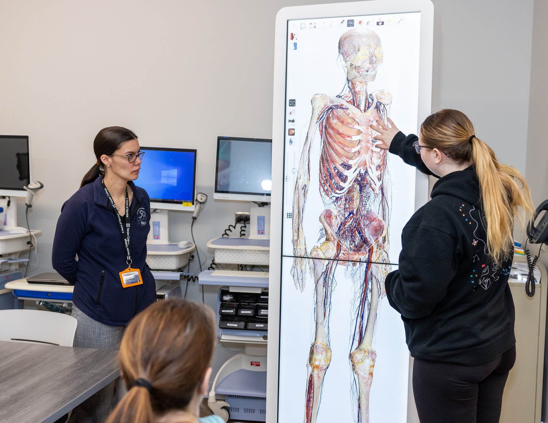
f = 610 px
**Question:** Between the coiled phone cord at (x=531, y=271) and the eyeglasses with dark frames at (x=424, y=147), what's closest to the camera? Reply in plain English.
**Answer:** I'd say the eyeglasses with dark frames.

